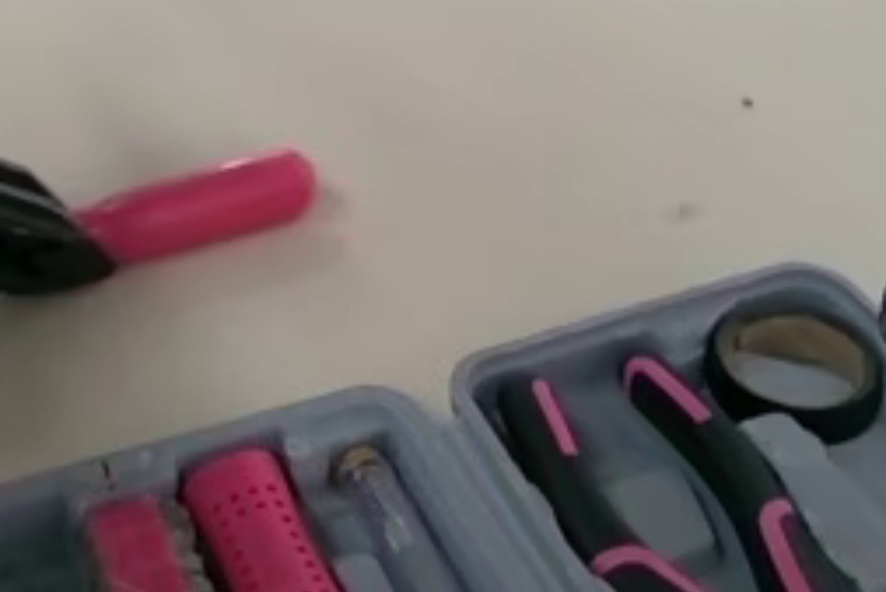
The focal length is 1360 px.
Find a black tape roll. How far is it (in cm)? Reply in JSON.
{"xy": [789, 327], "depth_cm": 35.8}
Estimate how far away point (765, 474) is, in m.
0.315
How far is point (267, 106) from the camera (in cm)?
48.3
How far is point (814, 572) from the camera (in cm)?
29.5
